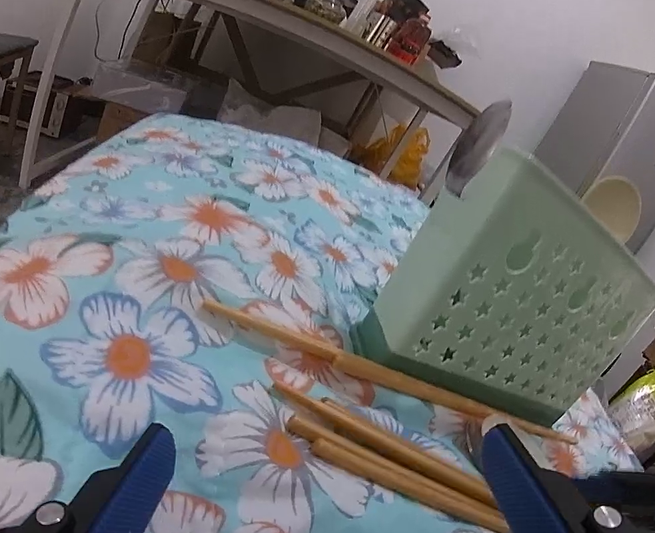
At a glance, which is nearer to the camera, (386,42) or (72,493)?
(72,493)

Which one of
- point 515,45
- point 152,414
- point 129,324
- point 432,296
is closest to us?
point 152,414

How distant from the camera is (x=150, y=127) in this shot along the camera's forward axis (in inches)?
15.82

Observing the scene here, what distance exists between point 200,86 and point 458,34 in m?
1.219

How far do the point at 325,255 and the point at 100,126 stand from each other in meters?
1.087

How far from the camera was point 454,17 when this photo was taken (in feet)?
6.164

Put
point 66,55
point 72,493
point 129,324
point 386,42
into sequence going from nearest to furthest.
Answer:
point 72,493
point 129,324
point 386,42
point 66,55

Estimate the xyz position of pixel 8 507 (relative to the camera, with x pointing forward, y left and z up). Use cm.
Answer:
(7.1, 8.7, -6.1)

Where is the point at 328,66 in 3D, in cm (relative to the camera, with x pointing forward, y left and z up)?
(176.0, -0.8, 94.0)

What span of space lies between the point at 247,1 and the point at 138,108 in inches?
17.88

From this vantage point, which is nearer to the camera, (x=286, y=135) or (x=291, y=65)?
(x=286, y=135)

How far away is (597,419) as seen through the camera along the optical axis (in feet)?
1.050

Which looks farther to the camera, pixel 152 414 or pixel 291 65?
pixel 291 65

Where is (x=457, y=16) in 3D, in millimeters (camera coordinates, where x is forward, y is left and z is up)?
(1875, -700, 1398)

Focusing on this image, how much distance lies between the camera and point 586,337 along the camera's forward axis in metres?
0.227

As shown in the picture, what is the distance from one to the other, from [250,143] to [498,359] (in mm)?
322

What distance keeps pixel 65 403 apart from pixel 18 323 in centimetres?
4.0

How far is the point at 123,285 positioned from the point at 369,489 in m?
0.129

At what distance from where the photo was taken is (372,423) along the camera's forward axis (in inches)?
6.45

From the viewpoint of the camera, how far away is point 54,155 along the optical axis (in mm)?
1131

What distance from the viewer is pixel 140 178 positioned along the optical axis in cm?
26.4

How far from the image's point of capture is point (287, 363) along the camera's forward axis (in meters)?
0.181

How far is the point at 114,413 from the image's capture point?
4.48 inches
